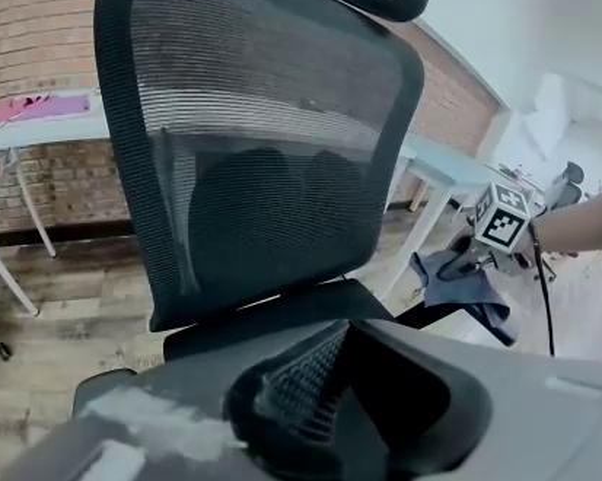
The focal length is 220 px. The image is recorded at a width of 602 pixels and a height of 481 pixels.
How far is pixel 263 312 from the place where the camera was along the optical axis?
465 millimetres

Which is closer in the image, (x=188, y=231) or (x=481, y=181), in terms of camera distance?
(x=188, y=231)

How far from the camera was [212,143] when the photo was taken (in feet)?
0.77

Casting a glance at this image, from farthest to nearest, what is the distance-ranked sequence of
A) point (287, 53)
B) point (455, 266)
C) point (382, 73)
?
point (455, 266) > point (382, 73) > point (287, 53)

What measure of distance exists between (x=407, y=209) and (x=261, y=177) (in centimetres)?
204.4

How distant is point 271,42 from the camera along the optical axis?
20.1 cm

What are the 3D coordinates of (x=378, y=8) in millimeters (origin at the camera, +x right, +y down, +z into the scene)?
(106, -369, 221)

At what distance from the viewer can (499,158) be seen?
6.032ft

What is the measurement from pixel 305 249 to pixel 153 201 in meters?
0.24

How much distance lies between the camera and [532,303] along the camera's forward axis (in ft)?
4.10

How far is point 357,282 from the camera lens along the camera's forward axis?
1.897ft

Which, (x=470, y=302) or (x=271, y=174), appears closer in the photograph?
(x=271, y=174)

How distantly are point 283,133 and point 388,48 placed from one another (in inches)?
9.44

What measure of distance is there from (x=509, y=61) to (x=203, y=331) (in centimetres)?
262.6

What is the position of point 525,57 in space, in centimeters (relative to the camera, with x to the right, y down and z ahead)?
(205.8, -171.0, 95.8)

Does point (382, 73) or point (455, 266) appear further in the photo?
point (455, 266)

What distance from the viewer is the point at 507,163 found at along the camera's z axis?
2.03 m

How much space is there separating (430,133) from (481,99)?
0.79 meters

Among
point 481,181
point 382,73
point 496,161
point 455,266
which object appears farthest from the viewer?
point 496,161

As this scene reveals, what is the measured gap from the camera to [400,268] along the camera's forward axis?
94.4 cm

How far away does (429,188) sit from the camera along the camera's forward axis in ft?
6.41

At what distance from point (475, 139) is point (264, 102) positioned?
2.59 m

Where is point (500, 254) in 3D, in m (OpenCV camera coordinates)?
(0.317, 0.032, 0.267)
